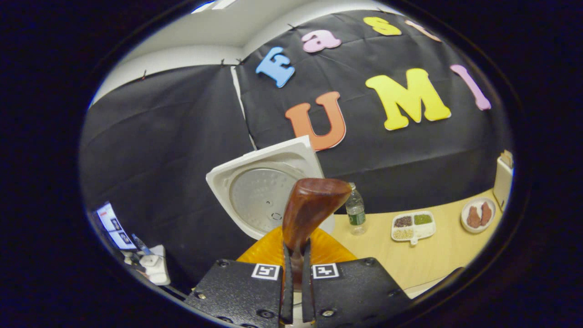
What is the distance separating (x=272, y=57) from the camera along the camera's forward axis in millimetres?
760

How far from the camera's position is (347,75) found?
0.576 meters

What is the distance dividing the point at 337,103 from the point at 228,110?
0.762 metres

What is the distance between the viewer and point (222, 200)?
0.230m

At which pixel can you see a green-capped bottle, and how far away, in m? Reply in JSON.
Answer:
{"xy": [355, 214], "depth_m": 0.439}

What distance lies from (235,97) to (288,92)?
49.9 centimetres

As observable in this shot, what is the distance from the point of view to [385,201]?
0.617 meters

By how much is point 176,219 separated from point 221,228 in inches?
11.39

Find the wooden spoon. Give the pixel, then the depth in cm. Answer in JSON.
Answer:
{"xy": [312, 209], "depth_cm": 7.4}

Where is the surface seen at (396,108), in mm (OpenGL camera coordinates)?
(477, 307, -497)

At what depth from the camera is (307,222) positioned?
79 millimetres

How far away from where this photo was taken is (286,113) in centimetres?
82.4

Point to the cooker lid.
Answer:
(264, 193)

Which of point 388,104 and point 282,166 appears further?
point 388,104

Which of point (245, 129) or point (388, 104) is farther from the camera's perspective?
point (245, 129)

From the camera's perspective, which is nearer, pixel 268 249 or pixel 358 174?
pixel 268 249

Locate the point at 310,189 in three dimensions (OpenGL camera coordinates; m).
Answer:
(0.009, -0.013, -0.073)

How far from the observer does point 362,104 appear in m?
0.587

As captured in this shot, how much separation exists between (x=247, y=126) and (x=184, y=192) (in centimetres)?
68.9

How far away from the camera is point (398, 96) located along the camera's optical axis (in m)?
0.470
